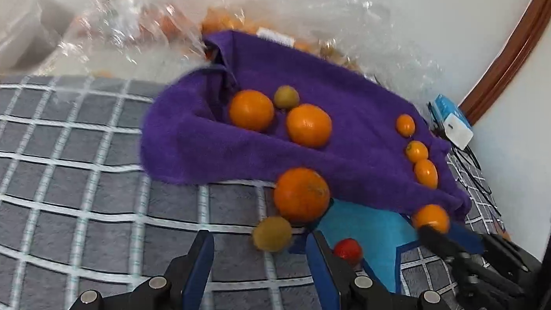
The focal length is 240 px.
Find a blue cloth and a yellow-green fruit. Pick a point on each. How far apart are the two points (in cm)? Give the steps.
Blue cloth: pixel (374, 236), depth ≈ 19.5 cm
Yellow-green fruit: pixel (272, 234), depth ≈ 14.8 cm
Difference in the image plane ≈ 9.7 cm
Depth difference = 19.5 − 14.8 = 4.7 cm
Straight-line distance = √(difference in the image plane² + depth difference²) = √(9.7² + 4.7²) = 10.8 cm
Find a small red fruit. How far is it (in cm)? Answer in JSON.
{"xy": [347, 250], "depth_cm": 15.9}
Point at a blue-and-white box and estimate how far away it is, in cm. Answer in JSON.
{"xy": [454, 120], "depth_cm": 40.7}
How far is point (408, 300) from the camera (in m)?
0.06
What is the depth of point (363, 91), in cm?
33.3
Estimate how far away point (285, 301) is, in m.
0.14
